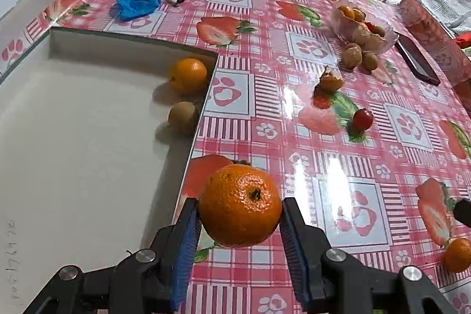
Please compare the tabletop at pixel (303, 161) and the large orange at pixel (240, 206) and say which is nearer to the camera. Closer: the large orange
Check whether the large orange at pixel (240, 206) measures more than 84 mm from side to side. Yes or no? No.
